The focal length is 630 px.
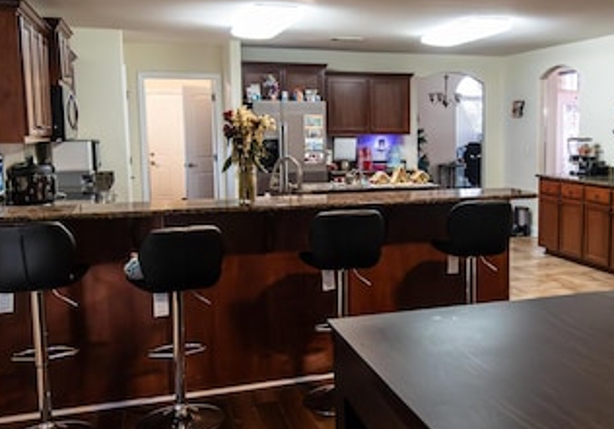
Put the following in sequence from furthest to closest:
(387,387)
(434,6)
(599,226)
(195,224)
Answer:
(599,226), (434,6), (195,224), (387,387)

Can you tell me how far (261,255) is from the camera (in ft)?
11.9

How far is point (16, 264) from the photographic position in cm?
285

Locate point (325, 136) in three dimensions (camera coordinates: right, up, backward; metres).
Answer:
(0.26, 0.99, -7.95)

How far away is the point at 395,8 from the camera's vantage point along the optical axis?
198 inches

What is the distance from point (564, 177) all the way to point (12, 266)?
557 centimetres

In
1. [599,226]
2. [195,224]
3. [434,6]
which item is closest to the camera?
[195,224]

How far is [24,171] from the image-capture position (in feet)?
15.0

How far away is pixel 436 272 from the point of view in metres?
3.94

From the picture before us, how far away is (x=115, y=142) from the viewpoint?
21.3 feet

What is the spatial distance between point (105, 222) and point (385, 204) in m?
1.53

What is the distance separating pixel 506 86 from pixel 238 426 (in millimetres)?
6785

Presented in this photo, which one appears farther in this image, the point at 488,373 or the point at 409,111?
the point at 409,111

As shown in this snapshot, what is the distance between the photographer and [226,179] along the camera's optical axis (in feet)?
27.0

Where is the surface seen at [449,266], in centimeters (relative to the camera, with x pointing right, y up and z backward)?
(92, -33, -393)

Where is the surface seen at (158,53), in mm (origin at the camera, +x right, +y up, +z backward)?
(-1783, 1992, -7964)

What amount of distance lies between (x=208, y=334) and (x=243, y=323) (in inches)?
7.7

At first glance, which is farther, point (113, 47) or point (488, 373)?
point (113, 47)

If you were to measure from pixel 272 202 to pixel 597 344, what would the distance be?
216 cm

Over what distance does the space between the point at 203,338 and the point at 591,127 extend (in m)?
5.25

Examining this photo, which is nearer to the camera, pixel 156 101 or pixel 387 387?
pixel 387 387

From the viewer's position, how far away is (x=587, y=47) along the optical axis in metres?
6.76

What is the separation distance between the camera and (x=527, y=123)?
802cm
